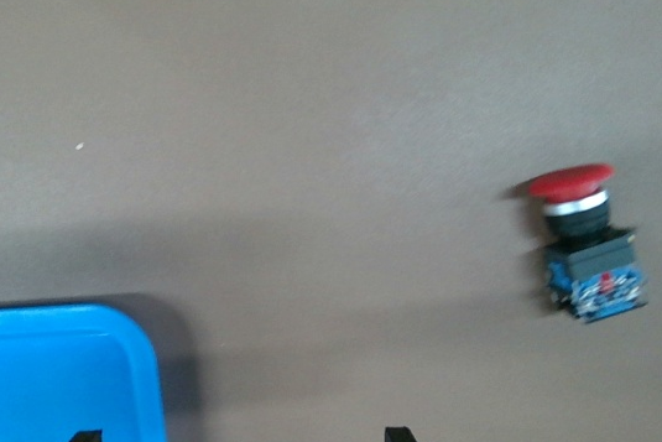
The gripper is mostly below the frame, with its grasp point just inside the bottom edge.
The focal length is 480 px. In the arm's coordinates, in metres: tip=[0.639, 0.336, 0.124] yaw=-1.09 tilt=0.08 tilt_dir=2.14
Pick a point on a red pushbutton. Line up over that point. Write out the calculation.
Red pushbutton: pixel (580, 243)
Spot straight below the gripper: (272, 336)
Offset right in the picture ≈ 0.164 m
Offset up in the picture ≈ 0.058 m
Picture right, in the arm's axes = (cos(yaw), sin(yaw)) = (cos(-1.09), sin(-1.09)) = (0.462, -0.887)
Picture up, in the arm's axes = (-sin(yaw), cos(yaw)) = (0.887, 0.462)
Move = offset right × picture right + offset up × picture up = 0.164 × (0.462, -0.887) + 0.058 × (0.887, 0.462) = (0.127, -0.119) m
Target = tip + move = (0.639, 0.336) + (0.127, -0.119) = (0.766, 0.217) m
Distance to move = √(0.127² + (-0.119)²) = 0.174 m
Lined up before the move (within 0.02 m)? 0.174 ≥ 0.02, so no
